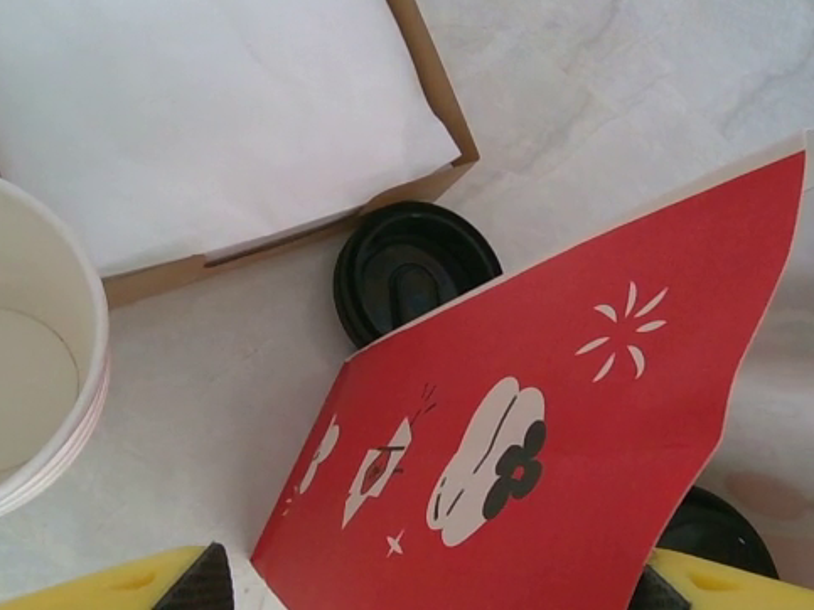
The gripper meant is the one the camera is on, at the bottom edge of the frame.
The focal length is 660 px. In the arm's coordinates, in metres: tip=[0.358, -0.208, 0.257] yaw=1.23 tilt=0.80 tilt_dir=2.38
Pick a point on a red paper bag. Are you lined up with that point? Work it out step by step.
Red paper bag: at (528, 484)
Where the gripper would land, going straight down: (222, 533)
Offset right in the picture: about 0.026 m
Offset up in the picture: about 0.014 m
Picture right, in the arm's axes = (cos(yaw), sin(yaw)) = (cos(1.23), sin(1.23)) = (0.334, 0.942)
Picture up, in the arm's axes = (-sin(yaw), cos(yaw)) = (-0.942, 0.334)
Move = offset right * picture right + offset up * picture up = 0.026 * (0.334, 0.942) + 0.014 * (-0.942, 0.334) = (-0.005, 0.029) m
Target = tip + move = (0.358, -0.208) + (-0.005, 0.029) = (0.353, -0.179) m
Length of the move = sqrt((-0.005)^2 + 0.029^2) = 0.029 m
Lined up (within 0.02 m)? 0.029 >= 0.02, so no
